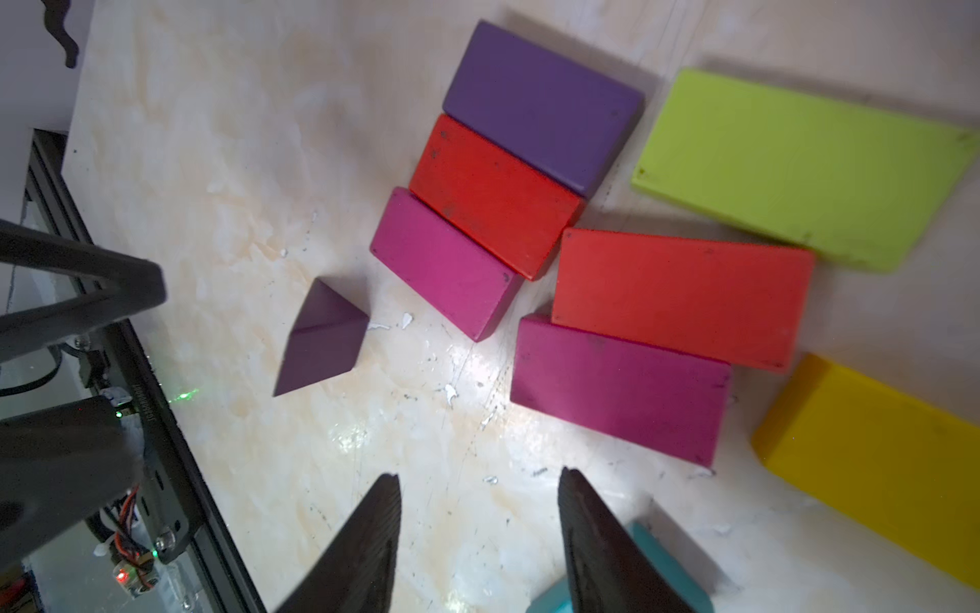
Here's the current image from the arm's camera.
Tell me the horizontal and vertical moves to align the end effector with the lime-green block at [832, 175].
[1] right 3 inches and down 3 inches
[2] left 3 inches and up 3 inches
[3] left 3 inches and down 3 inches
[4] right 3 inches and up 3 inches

4

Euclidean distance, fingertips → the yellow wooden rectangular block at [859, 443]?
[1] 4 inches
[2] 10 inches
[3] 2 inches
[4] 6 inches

1

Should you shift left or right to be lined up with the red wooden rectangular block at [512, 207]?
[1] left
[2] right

2

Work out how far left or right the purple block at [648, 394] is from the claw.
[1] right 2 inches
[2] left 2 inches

1

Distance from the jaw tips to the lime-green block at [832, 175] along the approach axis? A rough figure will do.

1 inch.

